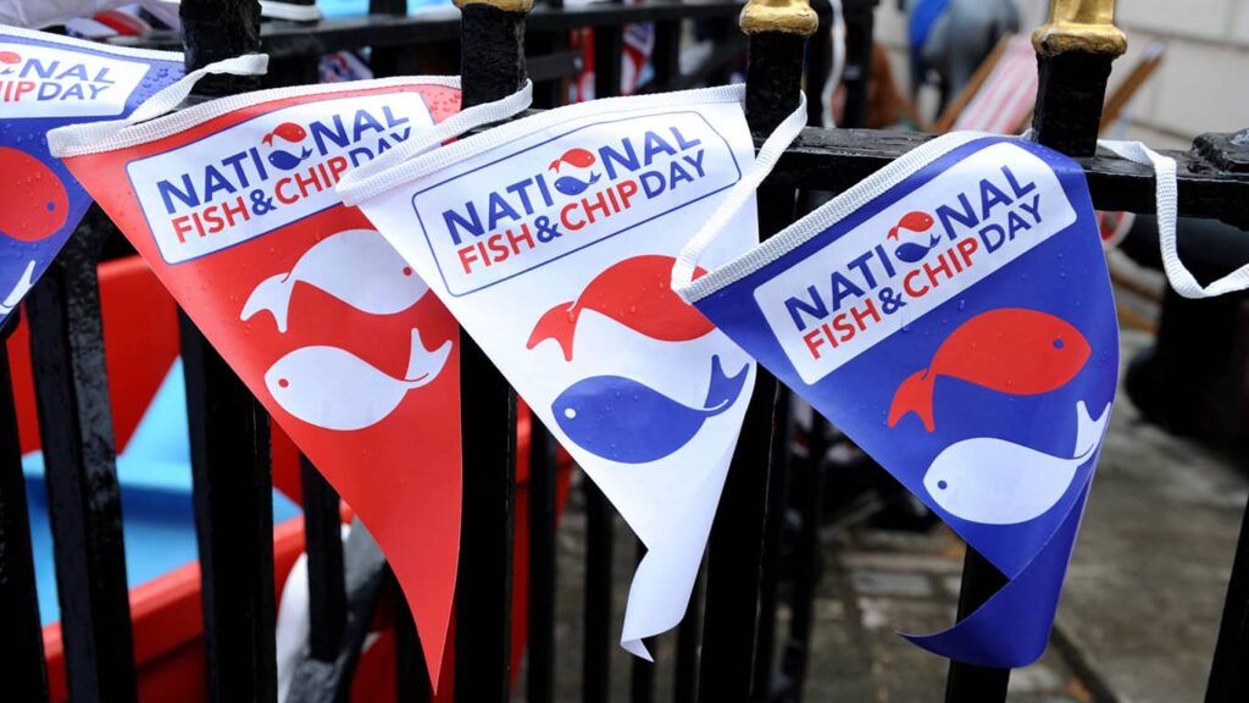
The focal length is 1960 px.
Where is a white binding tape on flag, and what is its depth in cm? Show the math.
Pixel: (504, 134)
Edge pixels: (339, 183), (743, 86)
Size in pixels = √((743 − 339)² + (183 − 86)²) = 415 px
Actual size ≈ 18.8 cm
Depth = focal length × actual size / size in pixels = 1960 × 18.8 / 415 = 88.8 cm
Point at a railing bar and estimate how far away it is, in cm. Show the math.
Pixel: (759, 421)
Edge pixels: (728, 697), (778, 32)
Size in pixels = √((778 − 728)² + (697 − 32)²) = 667 px
Actual size ≈ 32.3 cm
Depth = focal length × actual size / size in pixels = 1960 × 32.3 / 667 = 94.9 cm
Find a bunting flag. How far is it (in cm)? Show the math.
Pixel: (306, 297)
Edge pixels: (192, 77), (436, 676)
Size in pixels = √((436 − 192)² + (676 − 77)²) = 647 px
Actual size ≈ 30.3 cm
Depth = focal length × actual size / size in pixels = 1960 × 30.3 / 647 = 91.8 cm
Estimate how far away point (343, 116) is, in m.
0.914
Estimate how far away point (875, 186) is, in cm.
85.6
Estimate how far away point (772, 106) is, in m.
0.893
